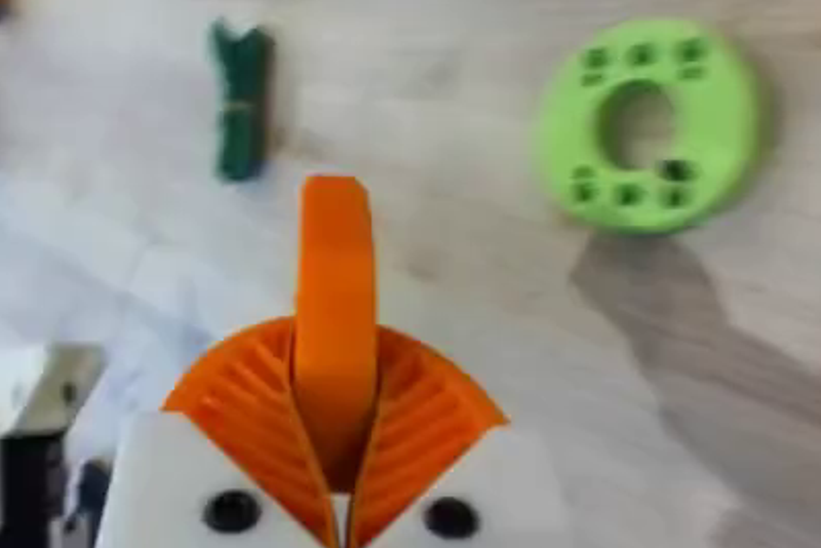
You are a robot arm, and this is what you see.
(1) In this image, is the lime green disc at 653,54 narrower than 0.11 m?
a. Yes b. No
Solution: a
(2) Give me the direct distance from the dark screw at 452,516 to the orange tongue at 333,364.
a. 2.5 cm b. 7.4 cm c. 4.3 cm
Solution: c
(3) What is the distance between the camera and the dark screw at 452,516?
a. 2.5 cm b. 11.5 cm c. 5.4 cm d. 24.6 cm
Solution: b
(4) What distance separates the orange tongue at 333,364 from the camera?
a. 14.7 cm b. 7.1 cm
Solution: a
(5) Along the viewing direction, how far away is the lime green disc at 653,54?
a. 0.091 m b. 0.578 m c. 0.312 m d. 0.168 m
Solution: c
